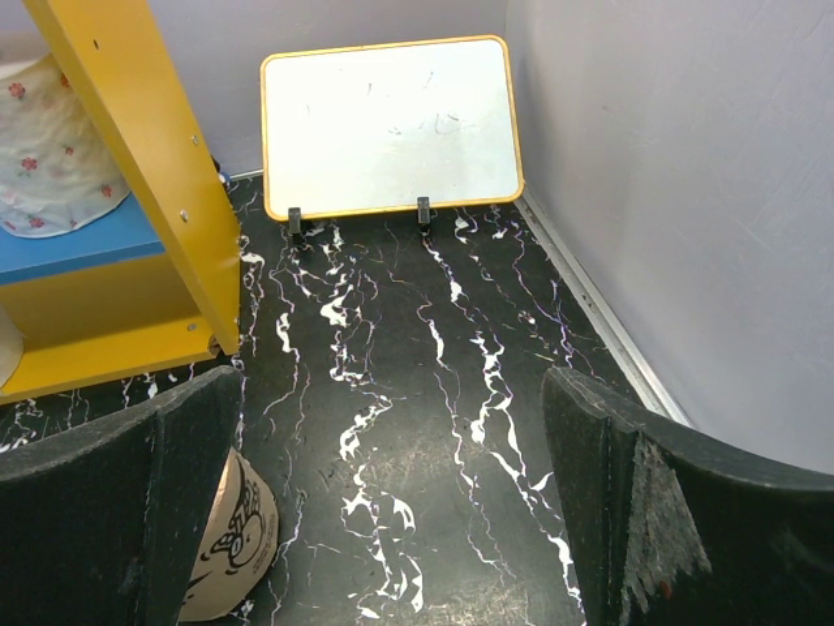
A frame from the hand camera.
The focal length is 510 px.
Sanity check: how long is the small whiteboard really in inches?
about 11.6 inches
Give me the range from the camera to the blue board. [inches]
about 15.5 inches
At what distance from the camera does the small whiteboard appear in inches?
about 23.6 inches
Taking depth into account, what's the distance between the small whiteboard located at column 374, row 127 and the blue board located at column 123, row 235 in inches?
about 12.4 inches
